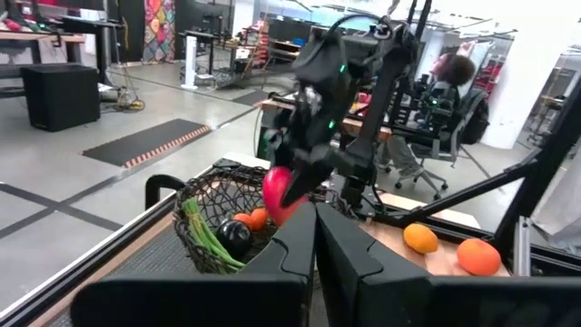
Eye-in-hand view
Could you check which is nearer to the camera, pixel <427, 193> or pixel <216, 99>?
Answer:
pixel <427, 193>
Pixel <67, 86> is how far from the camera?
Answer:
approx. 2.81 m
Out of pixel <58, 133> and pixel <260, 213>, which one is the farther away?
Answer:
pixel <58, 133>
Estimate how far from the lens pixel <57, 155> is.
Answer:
approx. 2.43 m
How far is pixel <366, 70> from me, looking through this camera?
Answer:
approx. 0.43 m
